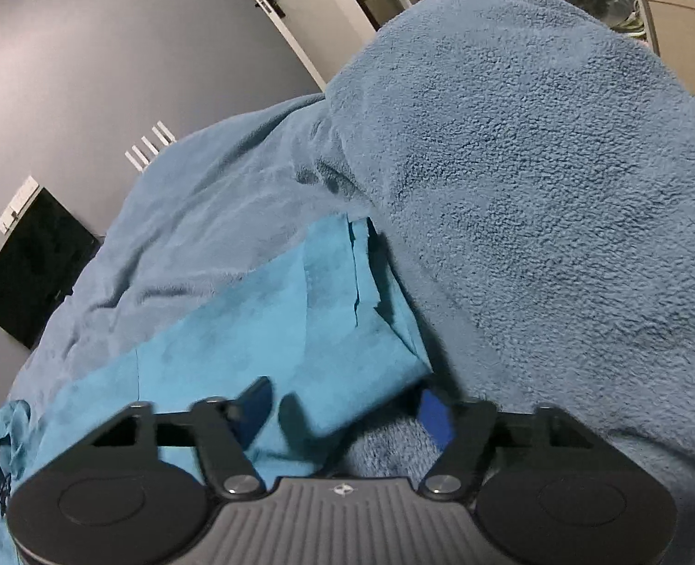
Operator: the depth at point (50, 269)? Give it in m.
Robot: About 1.398 m.
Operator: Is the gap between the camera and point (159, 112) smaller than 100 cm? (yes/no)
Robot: No
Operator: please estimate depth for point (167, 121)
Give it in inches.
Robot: Looks like 70.2 in.
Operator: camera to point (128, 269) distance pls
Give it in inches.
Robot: It's roughly 20.9 in from the lens.
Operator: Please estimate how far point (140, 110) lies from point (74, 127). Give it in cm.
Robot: Just about 44.7 cm.
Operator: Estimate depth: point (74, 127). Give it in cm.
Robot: Maybe 140.0 cm.
